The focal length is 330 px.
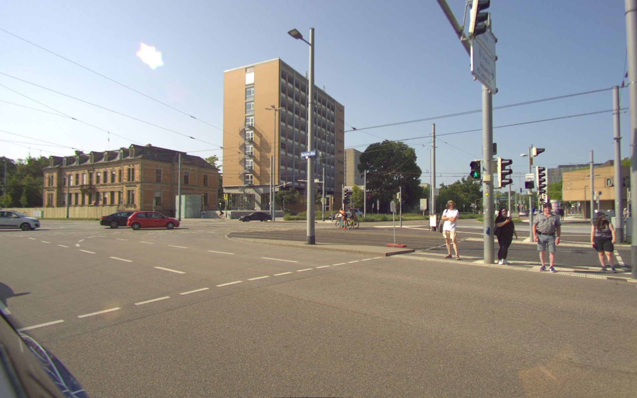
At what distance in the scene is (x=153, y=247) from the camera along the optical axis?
13.4 metres

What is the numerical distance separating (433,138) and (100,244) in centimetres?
2160

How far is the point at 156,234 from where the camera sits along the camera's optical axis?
21859 mm

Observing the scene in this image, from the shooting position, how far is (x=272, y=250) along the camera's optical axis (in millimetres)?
12395

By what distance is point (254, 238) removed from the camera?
61.8 feet

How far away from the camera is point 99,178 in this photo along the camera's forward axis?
6907cm

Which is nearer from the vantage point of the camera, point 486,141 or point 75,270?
point 75,270

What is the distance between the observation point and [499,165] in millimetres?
9480

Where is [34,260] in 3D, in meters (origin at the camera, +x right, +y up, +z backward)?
(-8.16, -1.78, -9.67)

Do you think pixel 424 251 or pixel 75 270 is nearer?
pixel 75 270

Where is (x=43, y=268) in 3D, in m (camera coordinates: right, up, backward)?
(-6.82, -1.72, -8.35)

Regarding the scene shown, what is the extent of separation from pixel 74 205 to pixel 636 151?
89.2 meters

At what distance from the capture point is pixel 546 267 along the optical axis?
835cm

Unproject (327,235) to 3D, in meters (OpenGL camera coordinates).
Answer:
(0.95, -2.40, -21.75)

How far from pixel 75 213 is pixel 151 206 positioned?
1356cm

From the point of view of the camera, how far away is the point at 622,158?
15523 mm

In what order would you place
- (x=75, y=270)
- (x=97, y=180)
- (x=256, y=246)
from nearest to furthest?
(x=75, y=270) → (x=256, y=246) → (x=97, y=180)

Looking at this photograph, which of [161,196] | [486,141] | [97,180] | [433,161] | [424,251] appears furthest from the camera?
[97,180]

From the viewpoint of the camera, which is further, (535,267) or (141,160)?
(141,160)

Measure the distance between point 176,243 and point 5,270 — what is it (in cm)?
754

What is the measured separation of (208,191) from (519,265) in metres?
74.0

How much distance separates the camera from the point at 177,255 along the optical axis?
35.5ft

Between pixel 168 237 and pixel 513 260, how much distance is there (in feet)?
56.6
